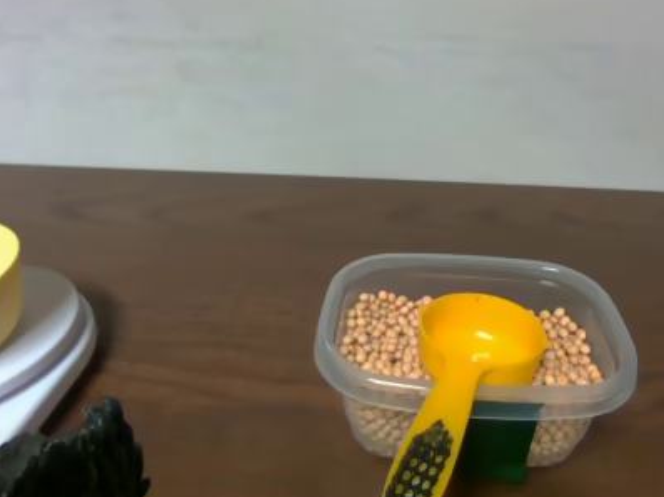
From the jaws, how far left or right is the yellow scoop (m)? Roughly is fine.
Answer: Maybe 0.05 meters to the right.
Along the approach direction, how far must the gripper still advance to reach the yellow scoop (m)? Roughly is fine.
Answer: 0.17 meters in the pointing direction.
